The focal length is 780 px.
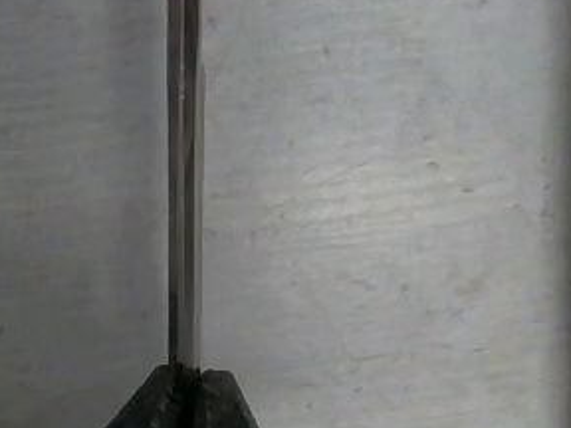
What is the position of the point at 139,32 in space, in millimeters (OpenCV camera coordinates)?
(-26, -32, 140)

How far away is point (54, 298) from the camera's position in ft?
0.495

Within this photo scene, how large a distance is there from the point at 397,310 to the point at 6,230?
0.266ft

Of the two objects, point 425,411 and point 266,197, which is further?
point 425,411

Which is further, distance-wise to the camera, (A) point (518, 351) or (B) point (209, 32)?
(A) point (518, 351)

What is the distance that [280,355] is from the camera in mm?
164

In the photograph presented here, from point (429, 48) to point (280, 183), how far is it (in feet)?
0.120

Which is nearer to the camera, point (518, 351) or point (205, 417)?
point (205, 417)

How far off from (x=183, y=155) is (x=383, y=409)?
0.238ft

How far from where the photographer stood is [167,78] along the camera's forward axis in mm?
143

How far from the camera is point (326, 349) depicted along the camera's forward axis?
0.165 meters

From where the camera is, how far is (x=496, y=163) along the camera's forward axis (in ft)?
0.523

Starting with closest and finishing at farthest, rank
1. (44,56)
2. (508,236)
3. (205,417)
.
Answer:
1. (205,417)
2. (44,56)
3. (508,236)

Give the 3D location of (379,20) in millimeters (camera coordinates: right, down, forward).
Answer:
(17, -34, 147)

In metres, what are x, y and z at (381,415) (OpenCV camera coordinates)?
(0.021, 0.045, 0.172)

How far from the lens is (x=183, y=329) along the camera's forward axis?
158 mm

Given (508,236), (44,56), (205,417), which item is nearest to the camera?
(205,417)

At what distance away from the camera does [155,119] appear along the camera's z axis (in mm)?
145

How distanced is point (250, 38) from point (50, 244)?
0.177ft

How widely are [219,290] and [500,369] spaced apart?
0.218 feet

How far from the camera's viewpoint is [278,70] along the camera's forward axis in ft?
0.479

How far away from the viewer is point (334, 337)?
165 mm
